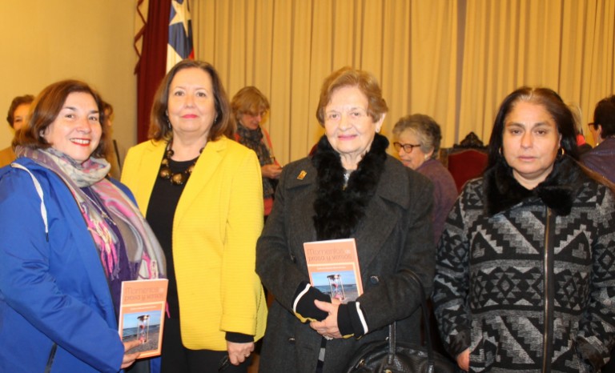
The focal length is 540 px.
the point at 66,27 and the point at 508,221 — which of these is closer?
the point at 508,221

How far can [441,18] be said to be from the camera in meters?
6.76

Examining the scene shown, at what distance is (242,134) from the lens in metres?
5.33

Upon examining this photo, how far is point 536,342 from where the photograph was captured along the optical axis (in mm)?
1905

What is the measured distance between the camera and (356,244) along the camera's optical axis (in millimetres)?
2084

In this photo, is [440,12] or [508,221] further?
[440,12]

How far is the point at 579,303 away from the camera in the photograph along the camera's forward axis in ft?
6.36

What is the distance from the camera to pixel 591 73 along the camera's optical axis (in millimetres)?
6484

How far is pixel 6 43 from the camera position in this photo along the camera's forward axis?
15.4 ft

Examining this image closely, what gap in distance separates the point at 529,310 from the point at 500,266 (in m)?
0.18

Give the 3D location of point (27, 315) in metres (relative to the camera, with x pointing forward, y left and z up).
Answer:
(1.74, 0.90, -0.42)

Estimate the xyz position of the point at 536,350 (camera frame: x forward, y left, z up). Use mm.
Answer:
(1905, -808, -580)

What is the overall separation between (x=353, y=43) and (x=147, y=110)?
279cm

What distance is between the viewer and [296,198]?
2258 mm

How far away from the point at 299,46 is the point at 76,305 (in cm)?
597

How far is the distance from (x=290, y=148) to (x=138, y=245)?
213 inches

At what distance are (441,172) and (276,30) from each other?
168 inches

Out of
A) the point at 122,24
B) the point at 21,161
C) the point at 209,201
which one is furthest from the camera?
the point at 122,24

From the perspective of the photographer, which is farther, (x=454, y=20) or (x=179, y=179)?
(x=454, y=20)

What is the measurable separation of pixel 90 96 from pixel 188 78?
0.45 m

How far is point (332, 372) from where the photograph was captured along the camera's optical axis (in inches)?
80.7

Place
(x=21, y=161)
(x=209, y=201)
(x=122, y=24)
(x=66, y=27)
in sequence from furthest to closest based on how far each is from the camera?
(x=122, y=24) → (x=66, y=27) → (x=209, y=201) → (x=21, y=161)

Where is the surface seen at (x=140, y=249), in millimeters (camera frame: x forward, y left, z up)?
(2100, 648, -244)
